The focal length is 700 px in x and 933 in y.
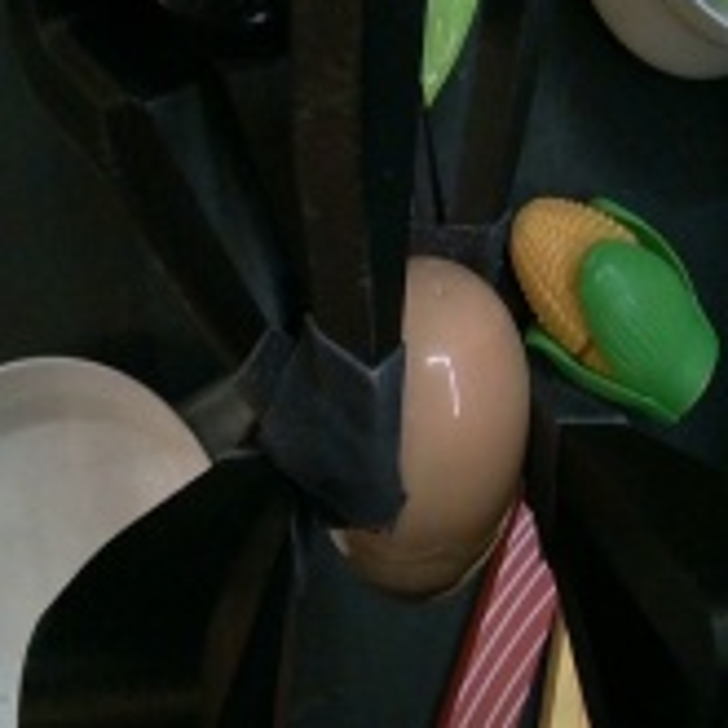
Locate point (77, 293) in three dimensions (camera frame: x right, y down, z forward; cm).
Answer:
(-10.3, -1.9, 25.1)

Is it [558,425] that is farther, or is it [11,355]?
[11,355]

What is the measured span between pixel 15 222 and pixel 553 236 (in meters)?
0.194

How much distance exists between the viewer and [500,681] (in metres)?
0.267

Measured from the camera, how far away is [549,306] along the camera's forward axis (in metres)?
0.252

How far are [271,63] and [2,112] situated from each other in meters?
0.097

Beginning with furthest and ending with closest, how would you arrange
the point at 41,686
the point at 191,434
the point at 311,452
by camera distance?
the point at 191,434 → the point at 311,452 → the point at 41,686

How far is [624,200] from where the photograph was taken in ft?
0.934

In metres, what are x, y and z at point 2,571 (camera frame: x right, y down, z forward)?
(-0.124, 0.053, 0.242)

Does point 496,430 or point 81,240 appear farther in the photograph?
point 81,240

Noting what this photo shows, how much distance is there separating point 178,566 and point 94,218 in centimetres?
19.2

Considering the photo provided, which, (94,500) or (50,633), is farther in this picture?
(94,500)

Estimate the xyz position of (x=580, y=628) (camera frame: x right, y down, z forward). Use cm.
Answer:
(3.6, 3.3, 11.4)

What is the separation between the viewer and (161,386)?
255mm

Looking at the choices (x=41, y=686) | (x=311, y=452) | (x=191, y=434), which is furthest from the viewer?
(x=191, y=434)

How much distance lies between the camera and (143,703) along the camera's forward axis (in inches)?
2.84

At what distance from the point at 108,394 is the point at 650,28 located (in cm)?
22.0

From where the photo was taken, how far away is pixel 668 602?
3.19 inches

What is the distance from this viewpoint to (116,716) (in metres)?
0.072

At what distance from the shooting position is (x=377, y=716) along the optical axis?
0.268 meters

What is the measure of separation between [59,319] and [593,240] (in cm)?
19.3

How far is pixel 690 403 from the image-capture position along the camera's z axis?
0.814ft
